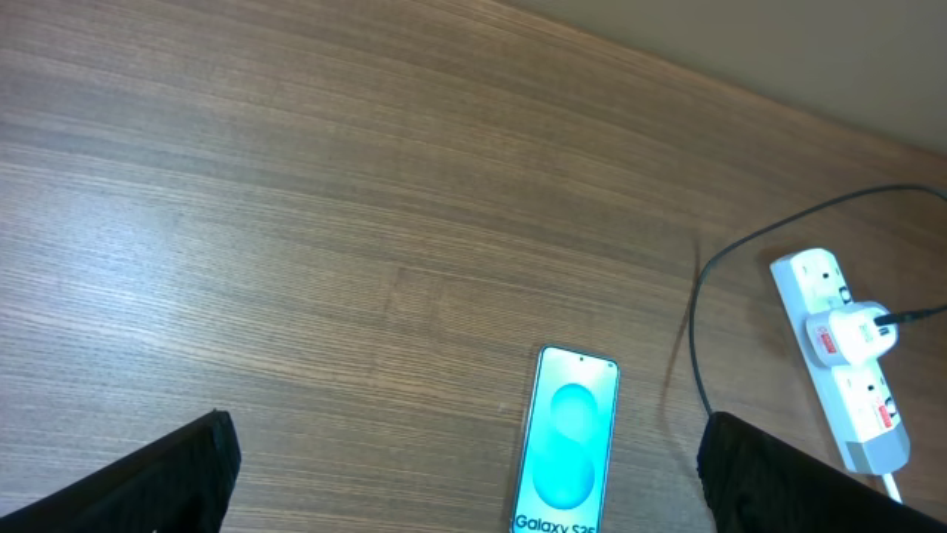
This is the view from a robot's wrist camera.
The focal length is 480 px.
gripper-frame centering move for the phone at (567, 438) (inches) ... right: 3, then down: 8
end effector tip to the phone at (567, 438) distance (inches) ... 12
